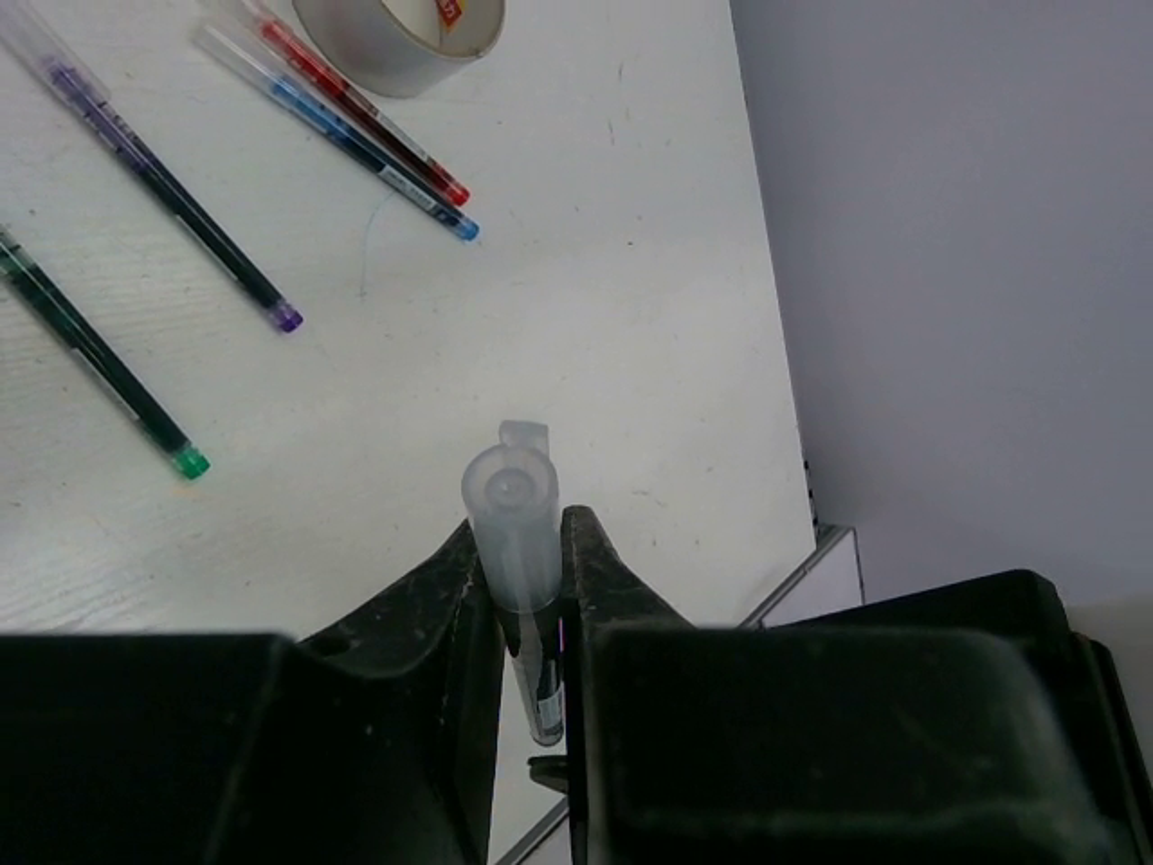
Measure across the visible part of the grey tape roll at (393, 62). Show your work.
Actual span ≈ 7.4 cm
Edge pixels: (319, 48), (490, 48)
Span in the image = 490 - 319 = 171 px
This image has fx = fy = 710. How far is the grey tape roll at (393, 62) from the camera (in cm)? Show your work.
Distance = focal length · actual span / span in the image = 710 · 7.4 / 171 = 30.7 cm
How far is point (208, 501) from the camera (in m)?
0.268
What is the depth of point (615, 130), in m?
0.447
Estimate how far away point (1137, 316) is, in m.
0.496
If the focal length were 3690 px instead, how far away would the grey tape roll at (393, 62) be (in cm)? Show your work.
Distance = focal length · actual span / span in the image = 3690 · 7.4 / 171 = 159.7 cm
